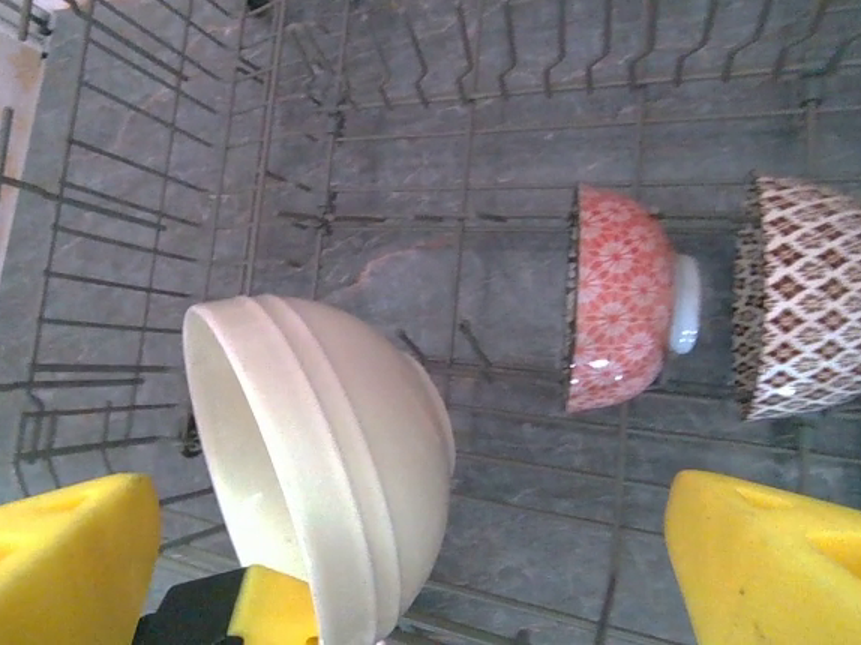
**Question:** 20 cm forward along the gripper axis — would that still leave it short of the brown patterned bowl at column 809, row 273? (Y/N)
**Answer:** N

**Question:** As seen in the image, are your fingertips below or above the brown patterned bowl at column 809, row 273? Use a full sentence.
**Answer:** The fingertips appear below the brown patterned bowl at column 809, row 273 in the image.

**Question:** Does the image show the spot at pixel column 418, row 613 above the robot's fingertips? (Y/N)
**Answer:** N.

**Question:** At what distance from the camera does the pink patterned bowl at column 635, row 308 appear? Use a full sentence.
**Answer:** The z-distance from the camera to the pink patterned bowl at column 635, row 308 is 25 cm.

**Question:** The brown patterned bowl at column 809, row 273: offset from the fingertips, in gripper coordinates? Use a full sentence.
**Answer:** Measured from the fingertips in the gripper's frame, the brown patterned bowl at column 809, row 273 lies 15 cm right, 2 cm down and 13 cm forward.

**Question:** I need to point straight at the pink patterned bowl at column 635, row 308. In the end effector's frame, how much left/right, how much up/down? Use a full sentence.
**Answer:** The sideways and vertical offset from the gripper's axis to the pink patterned bowl at column 635, row 308 is 9 cm right and 5 cm down.

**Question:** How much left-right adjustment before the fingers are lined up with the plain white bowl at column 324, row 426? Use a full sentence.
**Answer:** Compared with the fingertips, the plain white bowl at column 324, row 426 sits off to the side by 2 cm left.

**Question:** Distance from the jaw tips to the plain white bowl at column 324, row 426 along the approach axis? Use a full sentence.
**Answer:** Looking down the gripper's axis, the fingertips are behind the plain white bowl at column 324, row 426 by 4 cm.

